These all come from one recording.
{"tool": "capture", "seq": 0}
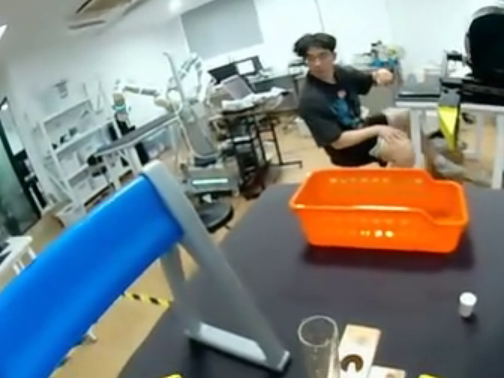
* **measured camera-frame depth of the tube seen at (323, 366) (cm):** 15
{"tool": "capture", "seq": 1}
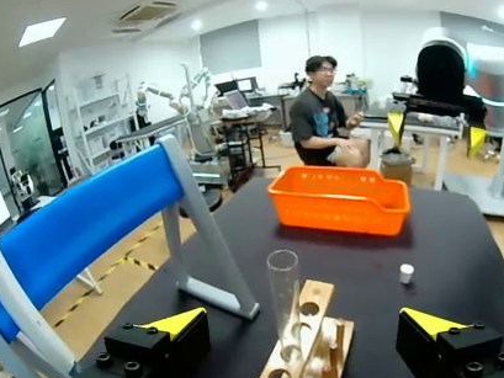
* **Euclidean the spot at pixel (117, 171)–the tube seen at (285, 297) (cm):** 21
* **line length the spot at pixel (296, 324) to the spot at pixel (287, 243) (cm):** 34
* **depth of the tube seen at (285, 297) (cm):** 17
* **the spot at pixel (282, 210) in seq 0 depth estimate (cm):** 71
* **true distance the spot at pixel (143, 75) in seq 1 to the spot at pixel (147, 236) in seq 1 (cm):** 394
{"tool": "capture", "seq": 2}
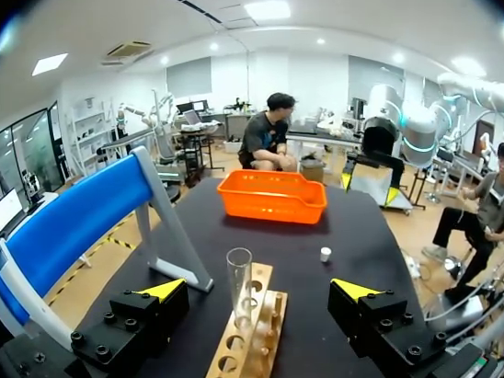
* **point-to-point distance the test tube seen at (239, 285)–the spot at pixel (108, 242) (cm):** 207
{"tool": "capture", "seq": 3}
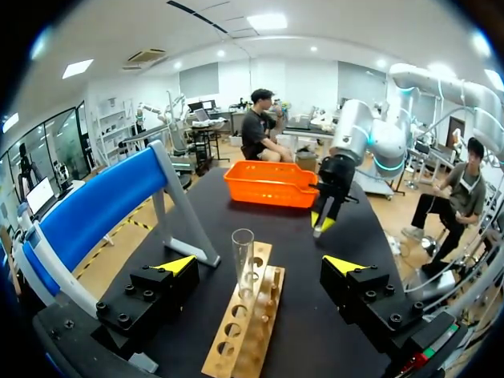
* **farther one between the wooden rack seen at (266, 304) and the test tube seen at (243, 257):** wooden rack
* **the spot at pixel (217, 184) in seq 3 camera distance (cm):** 67
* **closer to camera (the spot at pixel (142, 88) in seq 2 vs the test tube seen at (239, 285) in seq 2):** test tube seen at (239, 285) in seq 2
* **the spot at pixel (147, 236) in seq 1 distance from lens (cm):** 220
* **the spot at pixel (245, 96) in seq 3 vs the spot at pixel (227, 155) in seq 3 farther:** spot at pixel (245, 96) in seq 3
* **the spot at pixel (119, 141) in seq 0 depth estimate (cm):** 328
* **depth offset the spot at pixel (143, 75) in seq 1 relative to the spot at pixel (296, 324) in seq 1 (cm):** 452
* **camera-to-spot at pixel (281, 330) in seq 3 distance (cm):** 21
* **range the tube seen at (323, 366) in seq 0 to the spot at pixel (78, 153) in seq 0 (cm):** 481
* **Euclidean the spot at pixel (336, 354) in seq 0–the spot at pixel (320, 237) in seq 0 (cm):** 40
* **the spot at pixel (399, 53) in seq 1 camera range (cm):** 394
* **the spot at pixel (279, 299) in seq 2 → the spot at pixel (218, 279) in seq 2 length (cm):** 16
